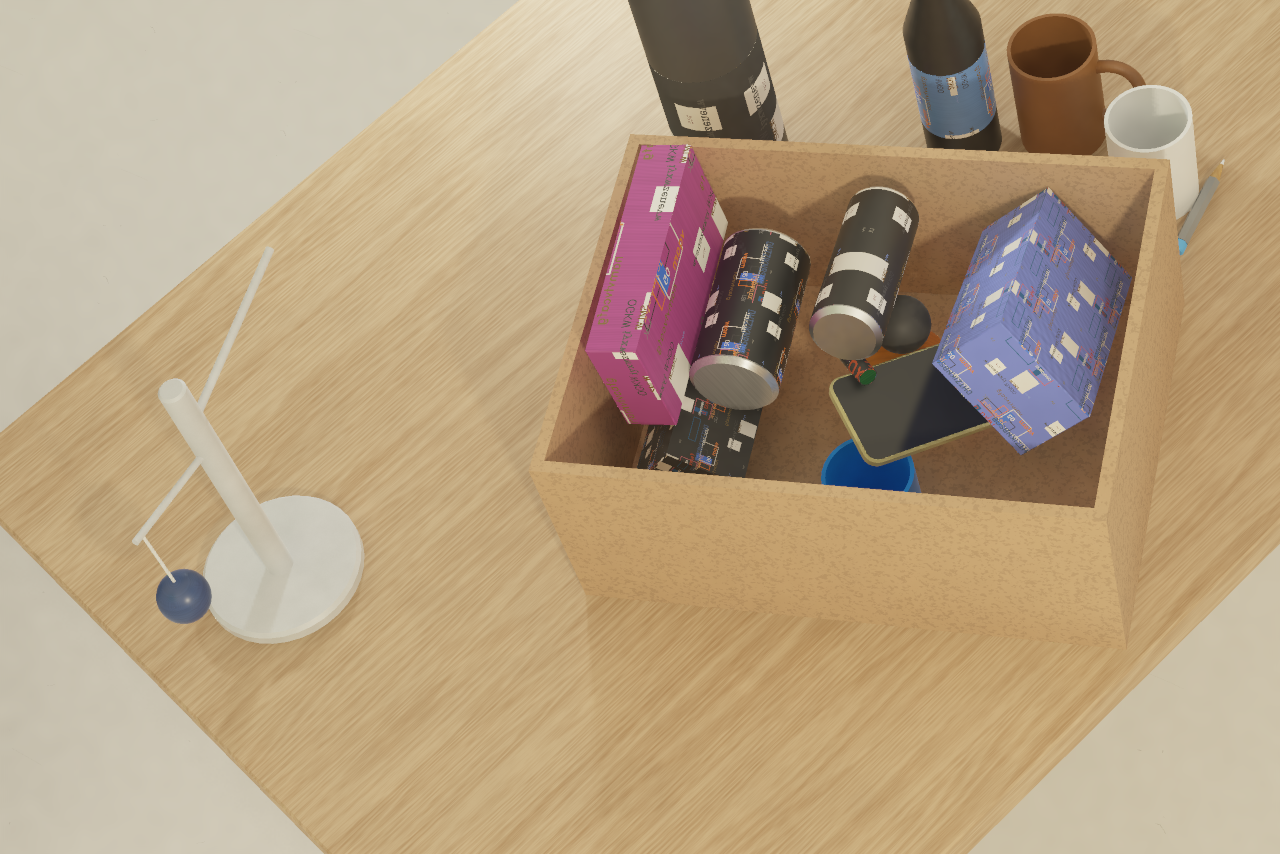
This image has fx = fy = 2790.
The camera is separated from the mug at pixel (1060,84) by 2.12 m.
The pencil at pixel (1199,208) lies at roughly 2.13 m from the camera.
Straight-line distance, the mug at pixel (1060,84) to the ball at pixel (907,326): 0.25 m.
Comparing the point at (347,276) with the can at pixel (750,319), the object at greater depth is the point at (347,276).
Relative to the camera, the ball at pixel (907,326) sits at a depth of 2.00 m.
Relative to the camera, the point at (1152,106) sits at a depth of 2.12 m.
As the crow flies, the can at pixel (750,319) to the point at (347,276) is 0.44 m.
